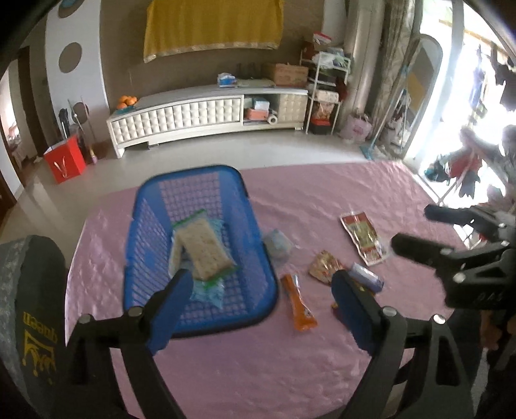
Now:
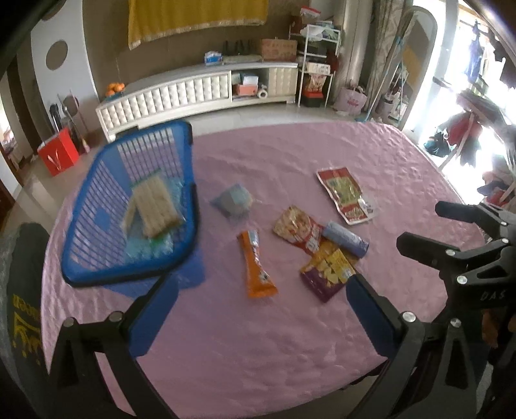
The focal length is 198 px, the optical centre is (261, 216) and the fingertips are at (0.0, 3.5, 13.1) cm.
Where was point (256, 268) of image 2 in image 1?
[301, 306]
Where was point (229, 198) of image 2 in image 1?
[271, 243]
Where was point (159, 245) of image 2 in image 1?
[212, 287]
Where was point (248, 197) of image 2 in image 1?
[288, 243]
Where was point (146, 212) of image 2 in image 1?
[197, 256]
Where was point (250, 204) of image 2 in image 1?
[290, 249]
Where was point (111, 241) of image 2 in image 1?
[158, 280]
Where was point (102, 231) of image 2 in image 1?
[150, 272]
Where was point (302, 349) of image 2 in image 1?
[334, 367]
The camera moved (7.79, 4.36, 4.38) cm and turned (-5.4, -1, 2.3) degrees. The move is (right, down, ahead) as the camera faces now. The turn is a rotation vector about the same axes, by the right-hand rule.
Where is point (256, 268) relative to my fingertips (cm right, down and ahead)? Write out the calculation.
Same point in image 1: (301, 306)
Lens distortion: too large to triangulate
Depth by eye: about 25.0 cm
Right of the camera: about -0.6 cm
Down from the camera: about 6.8 cm
Offset = (right, down, depth) - fingertips = (-0.6, 6.8, 25.0) - (0.0, 3.5, 13.1) = (-0.6, 3.3, 11.9) cm
Between the fingers? no
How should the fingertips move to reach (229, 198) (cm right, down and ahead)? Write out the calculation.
Same point in image 1: (271, 243)
Lens distortion: small
Corrected for the turn = (271, 243) rotated by (5.4, 1, -2.3) degrees = (275, 224)
Parallax in x = 275 - 229 = 46 px
Pixels from centre = 275 - 261 = 14 px
Depth = (focal length * move right - pixels from centre * move ahead) / parallax = (198 * 7.79 - 14 * 4.38) / 46 = (1542.42 - 61.32) / 46 = 1481.1 / 46 = 32.2 cm
Right of the camera = (x - centre x) * depth / focal length = (229 - 261) * 32.2 / 198 = -5.2 cm
Down from the camera = (y - centre y) * depth / focal length = (198 - 216) * 32.2 / 198 = -2.9 cm
Offset = (right, down, depth) - fingertips = (-5.2, -2.9, 32.2) - (0.0, 3.5, 13.1) = (-5.2, -6.4, 19.1) cm
Between the fingers? no
